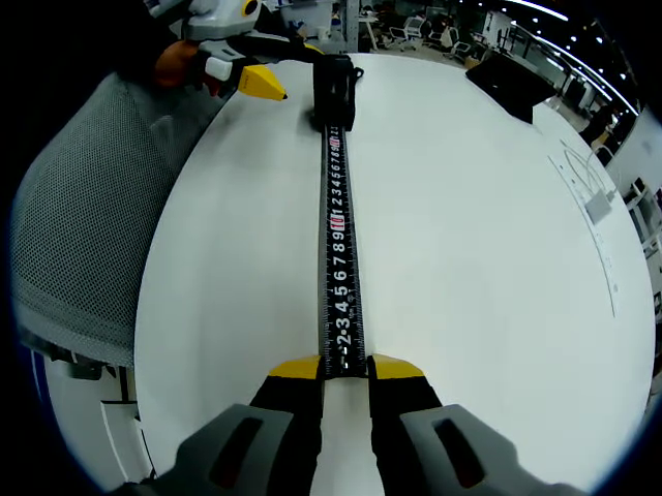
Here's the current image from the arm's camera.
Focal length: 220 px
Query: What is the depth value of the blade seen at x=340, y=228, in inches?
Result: Approximately 6.0 inches
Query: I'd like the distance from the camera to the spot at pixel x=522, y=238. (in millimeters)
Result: Approximately 160 millimeters
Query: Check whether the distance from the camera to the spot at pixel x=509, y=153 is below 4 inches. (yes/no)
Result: No
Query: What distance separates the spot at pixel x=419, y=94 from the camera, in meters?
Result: Approximately 0.278 meters
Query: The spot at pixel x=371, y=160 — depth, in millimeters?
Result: Approximately 199 millimeters
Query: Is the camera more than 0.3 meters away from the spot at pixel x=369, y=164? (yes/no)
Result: No
